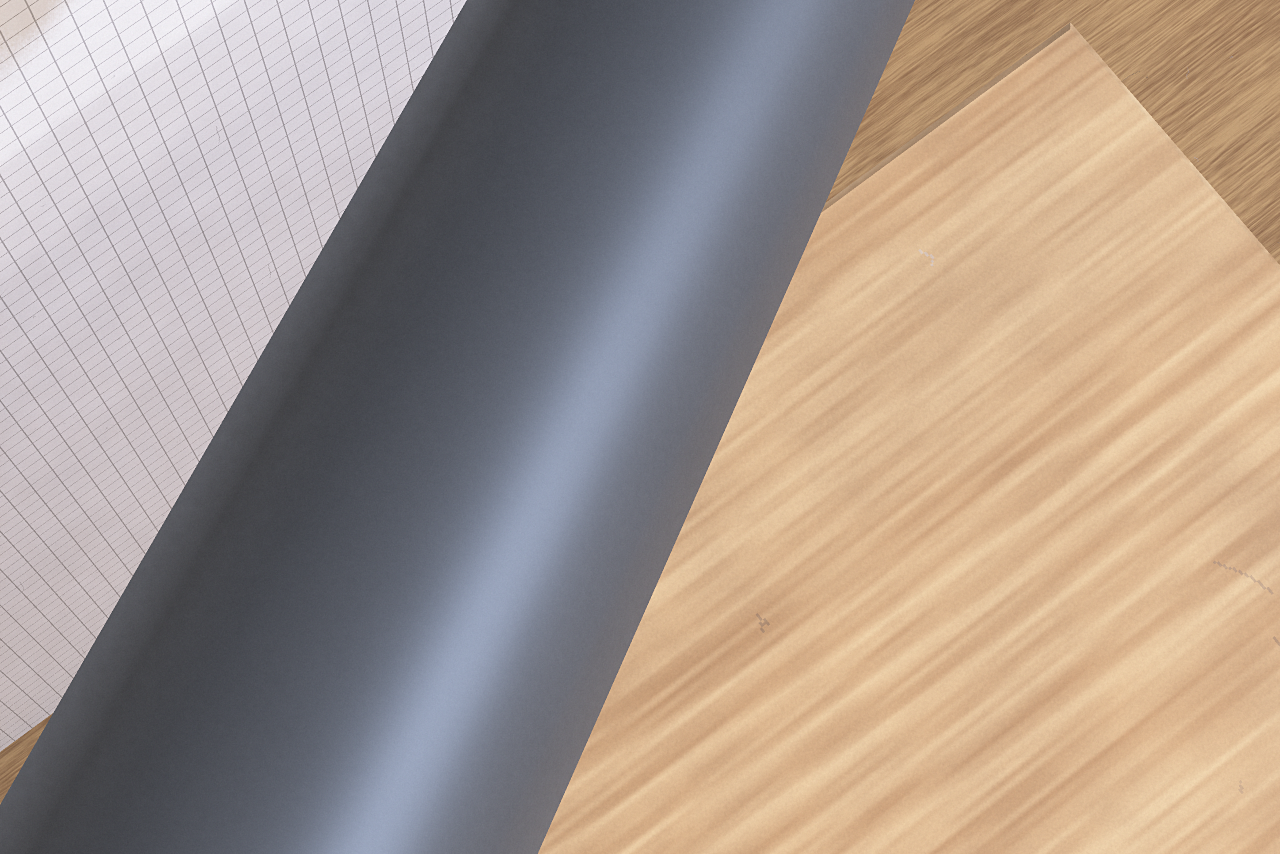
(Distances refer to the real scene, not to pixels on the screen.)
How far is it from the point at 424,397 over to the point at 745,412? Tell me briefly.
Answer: Close to 46.8 cm.
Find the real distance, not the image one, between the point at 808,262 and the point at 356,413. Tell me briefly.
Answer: I get 48.5 cm.
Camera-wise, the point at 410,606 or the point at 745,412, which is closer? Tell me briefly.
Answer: The closer one is the point at 410,606.
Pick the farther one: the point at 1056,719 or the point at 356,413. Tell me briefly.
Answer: The point at 1056,719 is more distant.
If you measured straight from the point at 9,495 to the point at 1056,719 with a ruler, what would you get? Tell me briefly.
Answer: Approximately 56.8 cm.
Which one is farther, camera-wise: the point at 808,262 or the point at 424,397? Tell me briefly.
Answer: Farther: the point at 808,262
